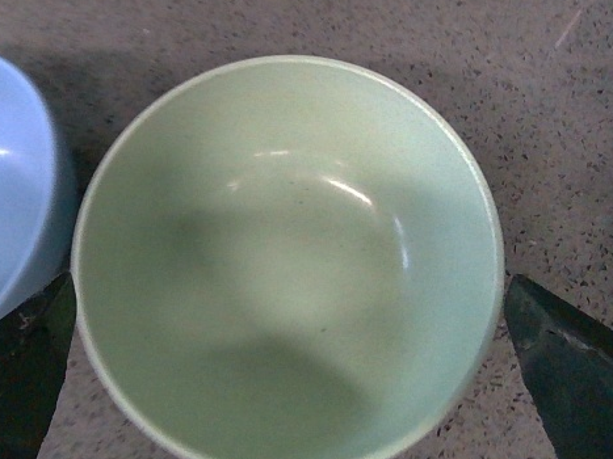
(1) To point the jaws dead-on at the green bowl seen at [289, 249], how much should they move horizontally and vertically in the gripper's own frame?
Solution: 1.4 cm to the right and 6.5 cm down
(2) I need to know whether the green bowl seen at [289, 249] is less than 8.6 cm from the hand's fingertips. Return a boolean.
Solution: false
